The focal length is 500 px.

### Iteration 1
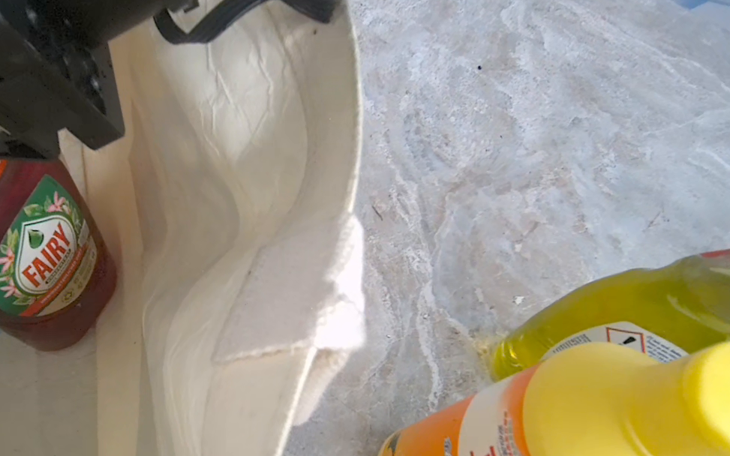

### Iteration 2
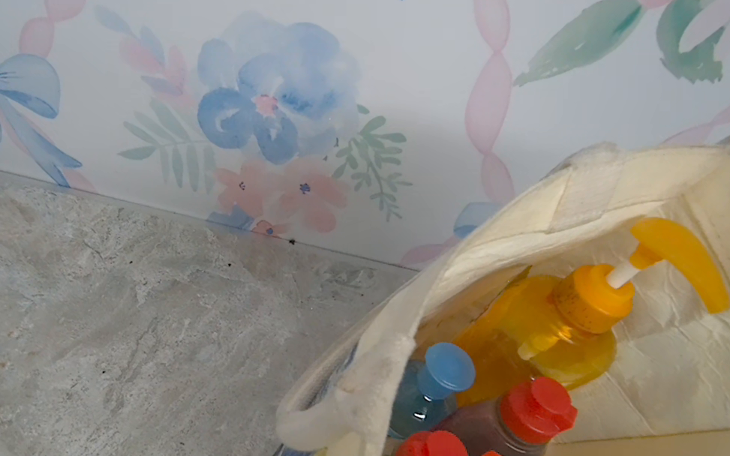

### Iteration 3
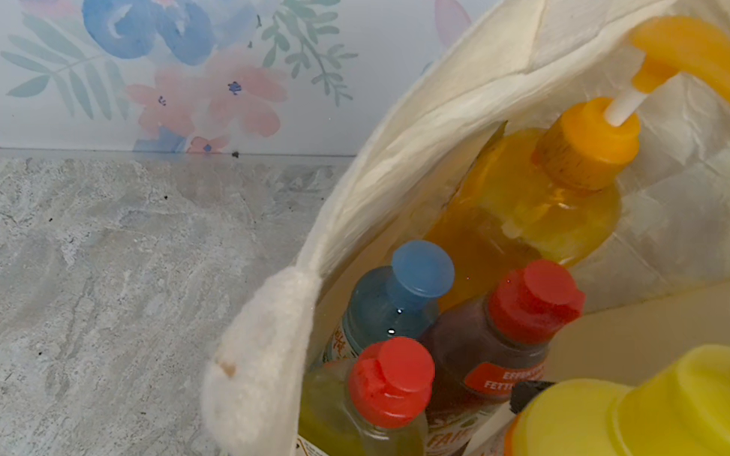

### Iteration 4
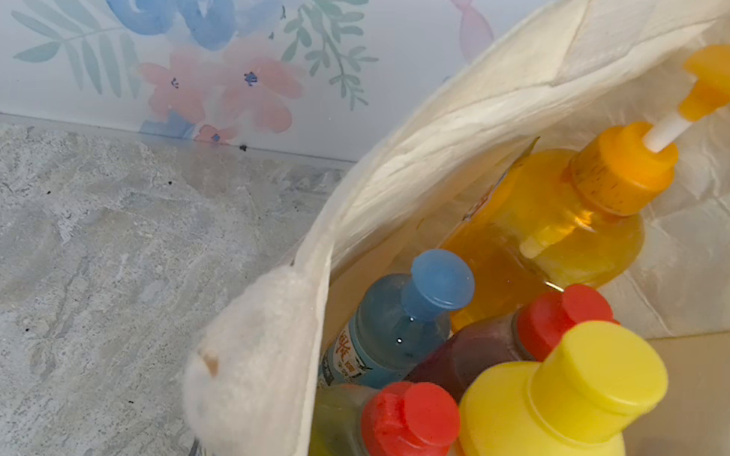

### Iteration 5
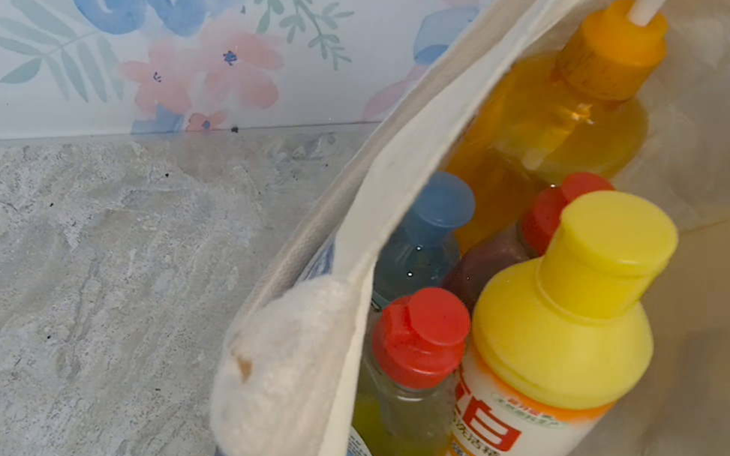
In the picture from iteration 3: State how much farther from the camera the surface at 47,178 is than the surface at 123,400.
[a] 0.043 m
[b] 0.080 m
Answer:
b
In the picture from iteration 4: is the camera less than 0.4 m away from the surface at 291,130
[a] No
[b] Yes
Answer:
a
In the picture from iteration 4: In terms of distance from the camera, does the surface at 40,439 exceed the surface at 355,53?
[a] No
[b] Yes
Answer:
a
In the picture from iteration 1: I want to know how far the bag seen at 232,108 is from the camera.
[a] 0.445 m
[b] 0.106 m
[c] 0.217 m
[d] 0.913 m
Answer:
c
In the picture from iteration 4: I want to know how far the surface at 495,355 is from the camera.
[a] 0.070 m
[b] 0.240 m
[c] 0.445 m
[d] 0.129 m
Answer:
b
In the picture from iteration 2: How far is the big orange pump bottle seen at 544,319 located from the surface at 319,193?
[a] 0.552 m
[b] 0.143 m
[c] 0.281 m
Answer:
c
